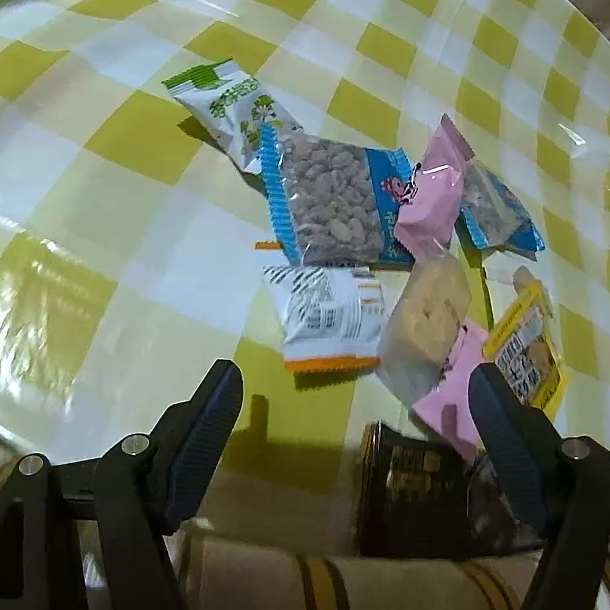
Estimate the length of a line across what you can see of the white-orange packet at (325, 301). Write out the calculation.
Real size ≈ 4.7 cm
Opposite edges: (277, 314), (381, 287)
Apparent size = sqrt((381 - 277)^2 + (314 - 287)^2) = 107 px
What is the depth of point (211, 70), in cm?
19.3
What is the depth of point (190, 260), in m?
0.164
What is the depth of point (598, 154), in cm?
41.0
